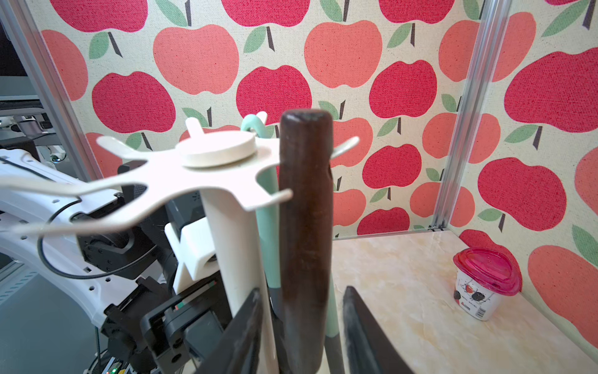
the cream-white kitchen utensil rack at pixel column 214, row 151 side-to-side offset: left: 2.8 cm
